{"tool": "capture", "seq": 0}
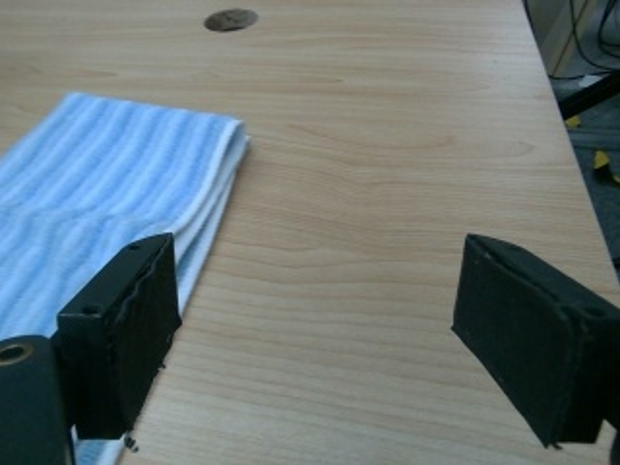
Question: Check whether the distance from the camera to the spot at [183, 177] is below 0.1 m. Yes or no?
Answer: no

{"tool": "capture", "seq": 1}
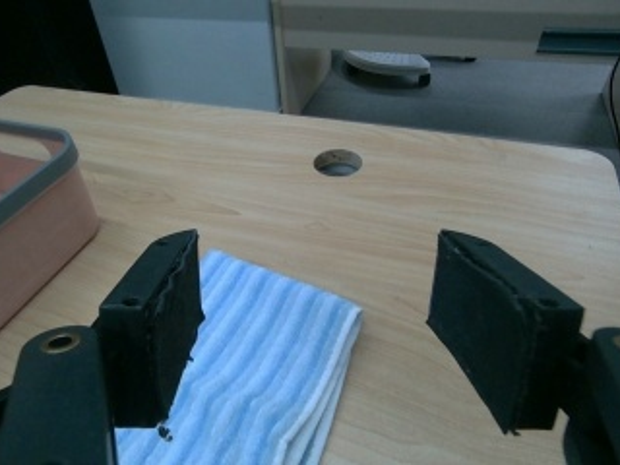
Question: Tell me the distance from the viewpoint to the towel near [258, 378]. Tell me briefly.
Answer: That's 0.246 m.

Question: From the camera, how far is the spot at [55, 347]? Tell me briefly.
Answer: Estimated at 0.061 m.

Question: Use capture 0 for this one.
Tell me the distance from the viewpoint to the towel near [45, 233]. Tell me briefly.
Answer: Looks like 0.179 m.

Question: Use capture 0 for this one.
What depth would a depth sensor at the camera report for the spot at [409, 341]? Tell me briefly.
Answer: 0.169 m from the camera.

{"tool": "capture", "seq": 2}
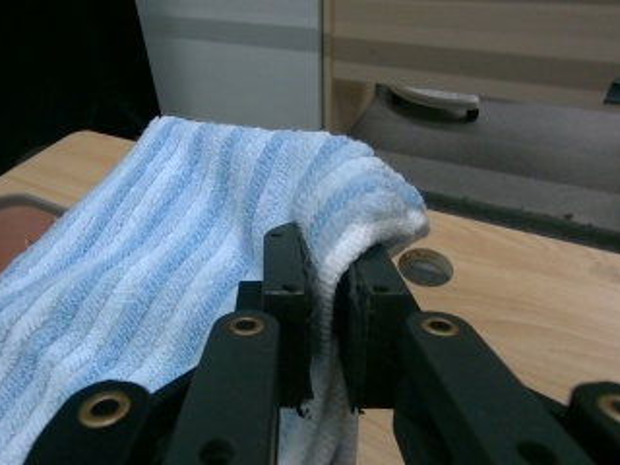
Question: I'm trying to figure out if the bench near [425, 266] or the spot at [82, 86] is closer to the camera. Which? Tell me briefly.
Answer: The bench near [425, 266] is closer to the camera.

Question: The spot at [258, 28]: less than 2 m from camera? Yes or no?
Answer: yes

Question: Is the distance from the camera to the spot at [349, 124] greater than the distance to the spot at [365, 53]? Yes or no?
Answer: yes

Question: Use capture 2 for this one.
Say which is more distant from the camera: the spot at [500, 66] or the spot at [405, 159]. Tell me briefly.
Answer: The spot at [405, 159], it's more distant.

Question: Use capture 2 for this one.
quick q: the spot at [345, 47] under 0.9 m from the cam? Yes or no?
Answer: no

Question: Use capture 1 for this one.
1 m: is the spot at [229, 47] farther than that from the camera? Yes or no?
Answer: yes

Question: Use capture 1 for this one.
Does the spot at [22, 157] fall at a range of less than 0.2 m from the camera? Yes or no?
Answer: no

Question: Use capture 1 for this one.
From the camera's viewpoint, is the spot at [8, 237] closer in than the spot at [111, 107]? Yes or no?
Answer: yes

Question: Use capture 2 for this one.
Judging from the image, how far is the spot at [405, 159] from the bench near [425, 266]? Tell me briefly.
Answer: Roughly 1.263 m.

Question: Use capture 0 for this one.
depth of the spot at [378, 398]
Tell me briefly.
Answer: Somewhere near 0.155 m.

